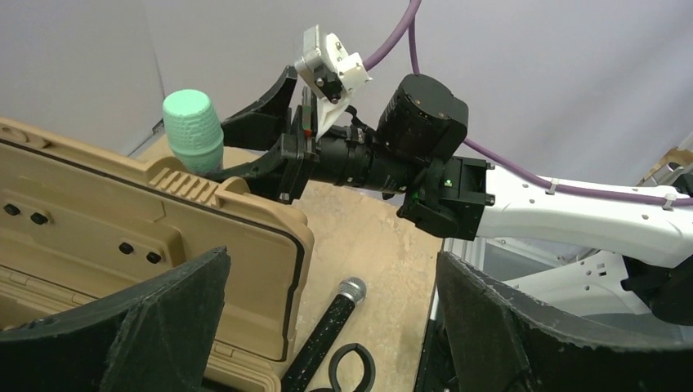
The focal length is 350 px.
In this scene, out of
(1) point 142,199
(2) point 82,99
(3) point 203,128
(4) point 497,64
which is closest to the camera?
(3) point 203,128

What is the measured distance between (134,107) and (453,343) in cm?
86.4

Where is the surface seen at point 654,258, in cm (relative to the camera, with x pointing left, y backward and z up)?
(-27.7, -31.8, -5.4)

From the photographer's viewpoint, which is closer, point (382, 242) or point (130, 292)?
point (130, 292)

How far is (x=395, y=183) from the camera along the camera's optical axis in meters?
0.338

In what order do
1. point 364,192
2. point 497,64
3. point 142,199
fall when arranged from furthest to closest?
point 364,192 > point 497,64 > point 142,199

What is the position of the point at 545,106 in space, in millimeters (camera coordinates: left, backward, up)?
(-338, -610, 162)

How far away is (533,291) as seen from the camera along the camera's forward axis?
1.466ft

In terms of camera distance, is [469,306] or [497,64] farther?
[497,64]

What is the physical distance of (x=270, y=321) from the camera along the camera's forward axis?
0.397m

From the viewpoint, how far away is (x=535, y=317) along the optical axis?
0.080 metres

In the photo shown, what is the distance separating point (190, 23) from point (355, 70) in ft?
1.997

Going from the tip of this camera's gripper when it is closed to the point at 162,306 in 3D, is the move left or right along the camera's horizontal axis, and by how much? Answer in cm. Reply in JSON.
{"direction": "left", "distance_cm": 4.2}

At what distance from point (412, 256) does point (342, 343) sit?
23.7 cm

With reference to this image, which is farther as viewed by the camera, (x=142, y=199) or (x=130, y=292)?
(x=142, y=199)

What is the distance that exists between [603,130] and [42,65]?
3.068 ft

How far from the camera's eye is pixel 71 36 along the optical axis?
57.8 cm

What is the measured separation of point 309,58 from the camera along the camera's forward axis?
0.785 feet

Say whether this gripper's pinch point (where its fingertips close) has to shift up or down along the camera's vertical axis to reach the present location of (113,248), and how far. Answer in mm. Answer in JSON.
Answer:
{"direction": "down", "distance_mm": 25}

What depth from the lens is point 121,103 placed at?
729 mm

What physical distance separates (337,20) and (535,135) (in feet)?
1.372

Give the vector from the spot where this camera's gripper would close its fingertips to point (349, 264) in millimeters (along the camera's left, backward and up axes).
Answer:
(-2, -550, -105)

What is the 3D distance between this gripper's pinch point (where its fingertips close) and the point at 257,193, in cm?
16.7

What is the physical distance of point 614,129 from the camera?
0.604 m

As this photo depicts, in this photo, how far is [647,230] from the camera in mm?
300

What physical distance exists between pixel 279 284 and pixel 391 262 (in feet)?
1.384

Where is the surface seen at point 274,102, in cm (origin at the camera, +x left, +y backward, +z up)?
(7.3, -32.7, 9.0)
